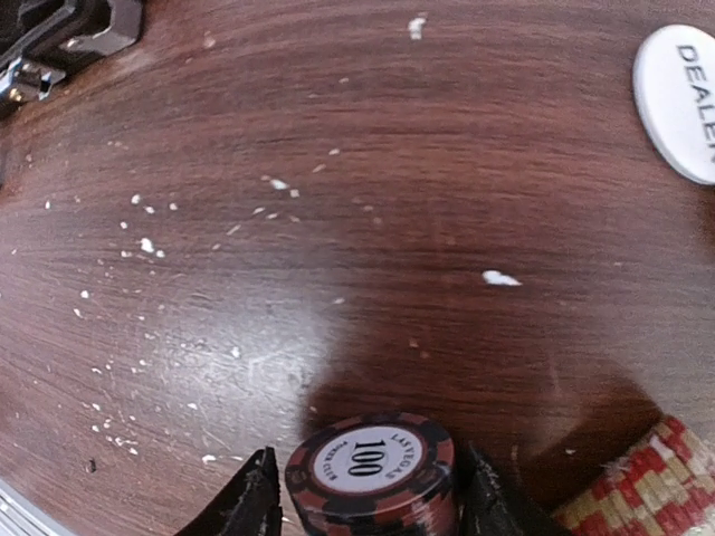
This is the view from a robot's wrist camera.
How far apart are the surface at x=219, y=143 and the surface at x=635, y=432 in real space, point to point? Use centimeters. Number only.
15.0
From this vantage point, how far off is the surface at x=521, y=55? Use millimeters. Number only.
81
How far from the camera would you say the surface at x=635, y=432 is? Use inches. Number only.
3.4
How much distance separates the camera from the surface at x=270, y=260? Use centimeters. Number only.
10.0
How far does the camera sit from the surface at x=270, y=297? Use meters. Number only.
0.101
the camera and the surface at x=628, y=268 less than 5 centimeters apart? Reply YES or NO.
NO
